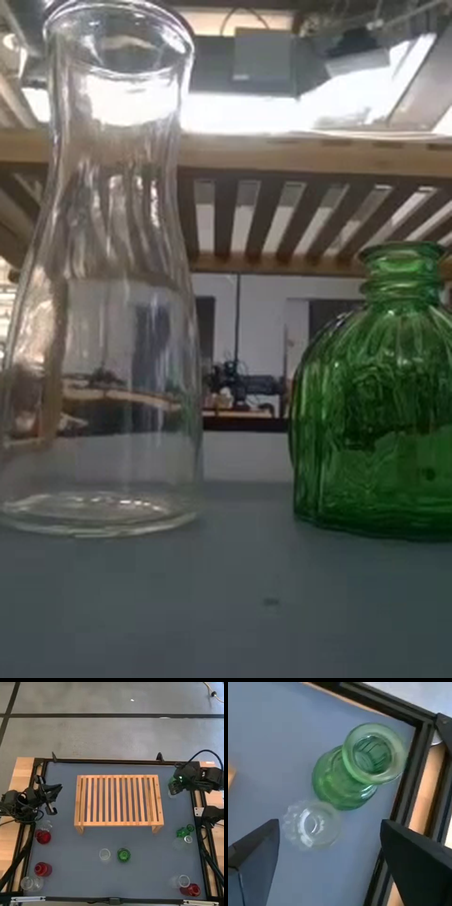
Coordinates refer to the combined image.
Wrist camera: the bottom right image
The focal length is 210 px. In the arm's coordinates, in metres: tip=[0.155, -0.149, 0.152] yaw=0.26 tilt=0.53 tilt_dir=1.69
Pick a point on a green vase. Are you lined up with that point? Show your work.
Green vase: pixel (359, 767)
Spot straight below the gripper: (309, 828)
Error right in the picture ≈ 0.029 m
Error up in the picture ≈ 0.045 m
Picture right, in the arm's axes = (cos(yaw), sin(yaw)) = (cos(0.26), sin(0.26)) = (0.966, 0.257)
Picture up, in the arm's axes = (-sin(yaw), cos(yaw)) = (-0.257, 0.966)
Move = error right * picture right + error up * picture up = 0.029 * (0.966, 0.257) + 0.045 * (-0.257, 0.966) = (0.016, 0.051) m
Target = tip + move = (0.155, -0.149) + (0.016, 0.051) = (0.171, -0.098) m
Length of the move = sqrt(0.016^2 + 0.051^2) = 0.053 m
Lined up (within 0.02 m)? 0.053 >= 0.02, so no
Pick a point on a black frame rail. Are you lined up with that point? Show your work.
Black frame rail: pixel (412, 801)
Spot straight below the gripper: (309, 828)
Error right in the picture ≈ 0.142 m
Error up in the picture ≈ 0.036 m
Picture right, in the arm's axes = (cos(yaw), sin(yaw)) = (cos(0.26), sin(0.26)) = (0.966, 0.257)
Picture up, in the arm's axes = (-sin(yaw), cos(yaw)) = (-0.257, 0.966)
Move = error right * picture right + error up * picture up = 0.142 * (0.966, 0.257) + 0.036 * (-0.257, 0.966) = (0.128, 0.071) m
Target = tip + move = (0.155, -0.149) + (0.128, 0.071) = (0.283, -0.078) m
Length of the move = sqrt(0.128^2 + 0.071^2) = 0.146 m
Lined up (within 0.02 m)? 0.146 >= 0.02, so no
